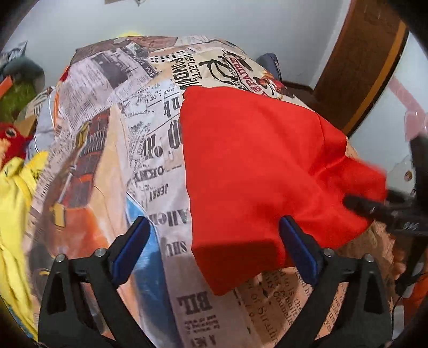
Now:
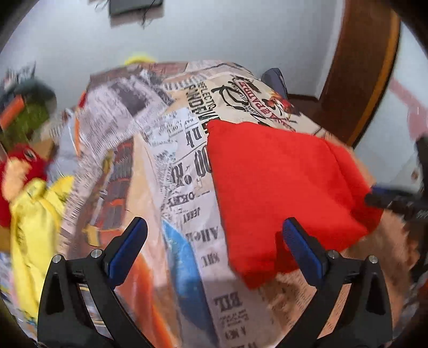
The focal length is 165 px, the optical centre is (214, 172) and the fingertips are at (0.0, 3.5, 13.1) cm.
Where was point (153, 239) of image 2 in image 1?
[117, 220]
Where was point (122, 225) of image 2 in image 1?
[88, 204]
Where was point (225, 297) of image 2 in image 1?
[192, 297]
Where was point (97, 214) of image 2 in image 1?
[64, 191]
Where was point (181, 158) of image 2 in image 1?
[155, 129]
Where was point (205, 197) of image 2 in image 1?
[175, 173]
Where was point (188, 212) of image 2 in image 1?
[155, 190]
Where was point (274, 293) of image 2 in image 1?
[252, 296]
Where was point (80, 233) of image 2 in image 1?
[47, 211]
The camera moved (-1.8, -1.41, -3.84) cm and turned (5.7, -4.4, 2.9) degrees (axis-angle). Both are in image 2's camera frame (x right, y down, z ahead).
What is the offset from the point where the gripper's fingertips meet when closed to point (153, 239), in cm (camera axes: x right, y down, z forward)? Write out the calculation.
Match in image 1: (117, 220)
Lens distortion: too large to triangulate
Estimated depth ≈ 22.3 cm
Right of the camera ≈ -9.1 cm
Down from the camera ≈ 10.1 cm
From the fingertips = (right, down, depth) - fingertips = (-9.1, 10.1, 22.3) - (0.0, 3.5, 13.1) = (-9.1, 6.6, 9.2) cm
Between the fingers? no
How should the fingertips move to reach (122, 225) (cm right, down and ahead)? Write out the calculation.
Match in image 1: (88, 204)
Lens distortion: too large to triangulate
Estimated depth ≈ 24.4 cm
Right of the camera ≈ -16.1 cm
Down from the camera ≈ 9.3 cm
From the fingertips = (right, down, depth) - fingertips = (-16.1, 9.3, 24.4) - (0.0, 3.5, 13.1) = (-16.1, 5.8, 11.3) cm
Between the fingers? no
